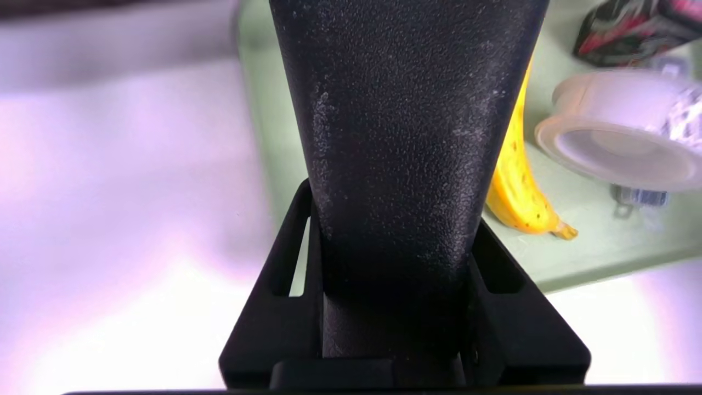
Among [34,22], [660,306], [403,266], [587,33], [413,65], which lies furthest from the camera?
[660,306]

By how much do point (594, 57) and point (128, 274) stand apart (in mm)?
398

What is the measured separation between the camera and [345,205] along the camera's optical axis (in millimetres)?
84

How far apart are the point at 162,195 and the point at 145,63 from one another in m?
0.099

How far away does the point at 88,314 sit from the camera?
25.6 cm

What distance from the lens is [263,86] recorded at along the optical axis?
0.270 meters

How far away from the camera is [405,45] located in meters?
0.064

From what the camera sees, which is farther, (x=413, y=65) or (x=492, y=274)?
(x=492, y=274)

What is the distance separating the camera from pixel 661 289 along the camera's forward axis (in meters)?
0.308

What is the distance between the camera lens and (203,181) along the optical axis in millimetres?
266

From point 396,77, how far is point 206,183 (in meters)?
0.231

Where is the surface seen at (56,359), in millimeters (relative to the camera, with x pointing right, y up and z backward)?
(-213, -116, -254)

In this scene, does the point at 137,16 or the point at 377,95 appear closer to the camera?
the point at 377,95

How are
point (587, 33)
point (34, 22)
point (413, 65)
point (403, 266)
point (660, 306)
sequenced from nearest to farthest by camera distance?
point (413, 65), point (403, 266), point (34, 22), point (587, 33), point (660, 306)

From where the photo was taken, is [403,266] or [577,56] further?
[577,56]

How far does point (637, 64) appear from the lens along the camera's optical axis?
27.0 cm

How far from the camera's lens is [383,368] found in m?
0.061

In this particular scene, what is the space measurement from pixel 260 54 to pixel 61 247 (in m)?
0.203

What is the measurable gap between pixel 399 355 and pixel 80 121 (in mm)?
281

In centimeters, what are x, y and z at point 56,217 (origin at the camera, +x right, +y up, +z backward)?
(-21.3, -1.3, -25.4)

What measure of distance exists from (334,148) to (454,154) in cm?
2.5

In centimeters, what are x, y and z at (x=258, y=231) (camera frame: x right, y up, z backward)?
(-7.1, -2.4, -27.0)

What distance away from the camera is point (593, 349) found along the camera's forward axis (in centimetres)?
30.2
